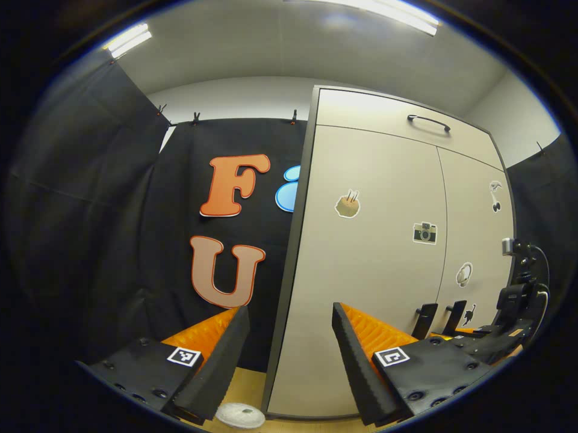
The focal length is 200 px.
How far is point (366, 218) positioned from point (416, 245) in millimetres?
105

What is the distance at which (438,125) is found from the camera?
12.76 inches

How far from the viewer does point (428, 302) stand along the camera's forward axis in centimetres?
23.7

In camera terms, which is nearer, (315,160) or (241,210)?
(315,160)

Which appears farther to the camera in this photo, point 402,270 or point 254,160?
point 254,160

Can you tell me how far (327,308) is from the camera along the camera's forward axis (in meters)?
0.26

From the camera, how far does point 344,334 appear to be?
3.67 inches

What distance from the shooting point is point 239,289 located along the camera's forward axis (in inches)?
26.14

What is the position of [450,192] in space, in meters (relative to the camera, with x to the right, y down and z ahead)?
(0.321, -0.057, 0.280)

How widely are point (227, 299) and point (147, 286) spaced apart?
35.7 cm

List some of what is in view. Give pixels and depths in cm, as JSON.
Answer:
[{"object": "black bar handle", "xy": [428, 122], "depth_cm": 32.9}]

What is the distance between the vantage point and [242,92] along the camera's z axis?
4.674ft

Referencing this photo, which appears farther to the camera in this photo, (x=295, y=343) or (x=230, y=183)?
(x=230, y=183)

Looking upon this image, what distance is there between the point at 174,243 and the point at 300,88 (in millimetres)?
1798

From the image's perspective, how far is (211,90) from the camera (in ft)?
4.76

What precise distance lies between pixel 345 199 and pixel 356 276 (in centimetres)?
14.2

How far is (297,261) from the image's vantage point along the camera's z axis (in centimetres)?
28.6

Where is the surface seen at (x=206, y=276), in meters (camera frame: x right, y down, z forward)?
(-0.328, 0.271, 0.678)
